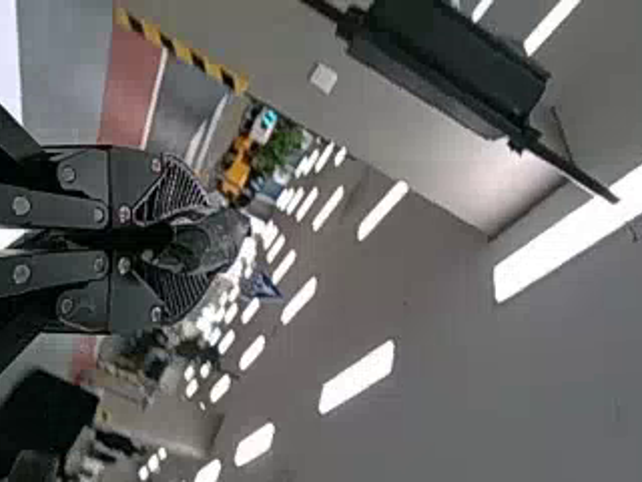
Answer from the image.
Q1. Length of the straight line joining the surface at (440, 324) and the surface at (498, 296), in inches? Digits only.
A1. 22.0

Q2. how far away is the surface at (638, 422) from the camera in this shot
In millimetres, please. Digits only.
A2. 1449

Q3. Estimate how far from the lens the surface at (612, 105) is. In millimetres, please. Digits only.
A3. 2436

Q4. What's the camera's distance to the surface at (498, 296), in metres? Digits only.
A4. 2.516

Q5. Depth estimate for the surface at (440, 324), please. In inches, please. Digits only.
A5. 116.6

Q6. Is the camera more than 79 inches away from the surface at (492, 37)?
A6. No.

